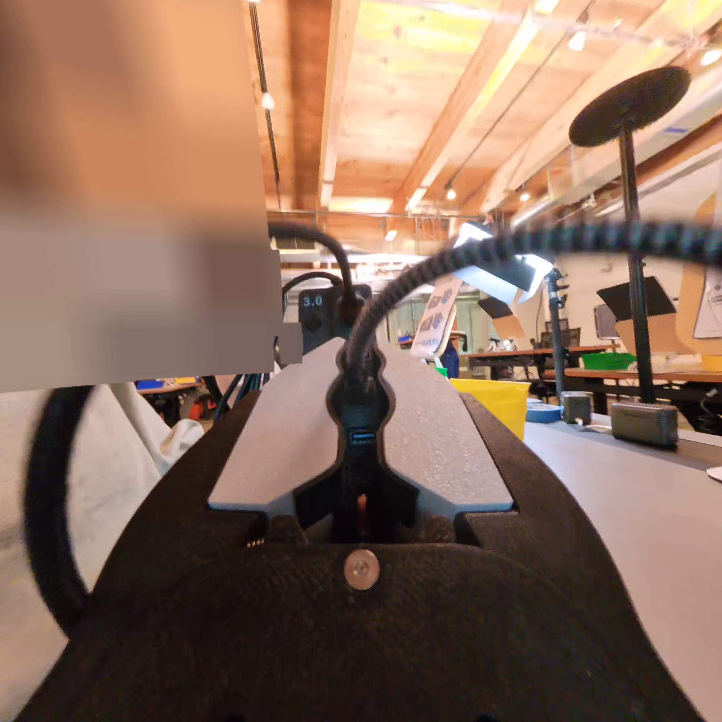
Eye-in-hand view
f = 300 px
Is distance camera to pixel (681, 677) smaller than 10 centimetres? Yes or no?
No
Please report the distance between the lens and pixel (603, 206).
435.4 centimetres
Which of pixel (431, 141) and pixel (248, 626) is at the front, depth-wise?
Pixel (248, 626)
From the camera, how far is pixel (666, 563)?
22.3 centimetres
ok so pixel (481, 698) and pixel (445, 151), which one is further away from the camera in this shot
Pixel (445, 151)
